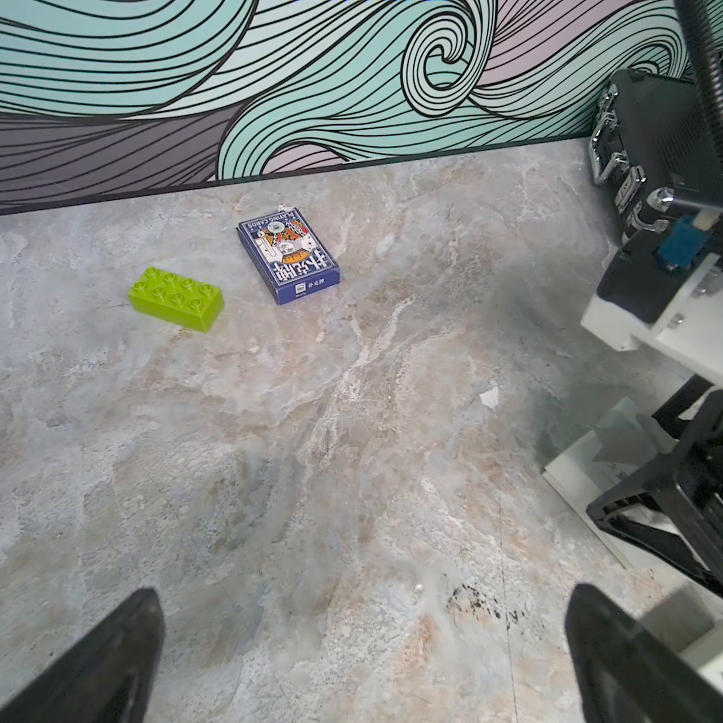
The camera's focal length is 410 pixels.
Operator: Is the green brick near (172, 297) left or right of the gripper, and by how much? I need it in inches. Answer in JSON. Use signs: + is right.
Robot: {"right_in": -5.9}
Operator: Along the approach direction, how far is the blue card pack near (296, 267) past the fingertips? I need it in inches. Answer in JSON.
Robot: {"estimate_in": 11.4}
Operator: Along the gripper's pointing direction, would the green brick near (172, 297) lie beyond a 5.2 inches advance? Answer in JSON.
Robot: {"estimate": true}
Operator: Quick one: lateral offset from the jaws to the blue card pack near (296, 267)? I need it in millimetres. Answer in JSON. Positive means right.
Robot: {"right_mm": -58}
